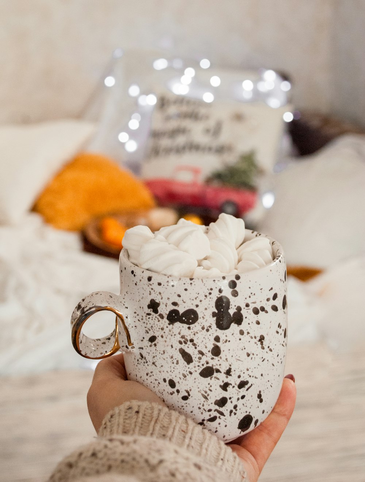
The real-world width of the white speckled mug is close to 106 mm.
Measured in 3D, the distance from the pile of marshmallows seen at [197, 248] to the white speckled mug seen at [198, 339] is 51 mm.
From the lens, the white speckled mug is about 369 mm away.
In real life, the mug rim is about 93 mm long.
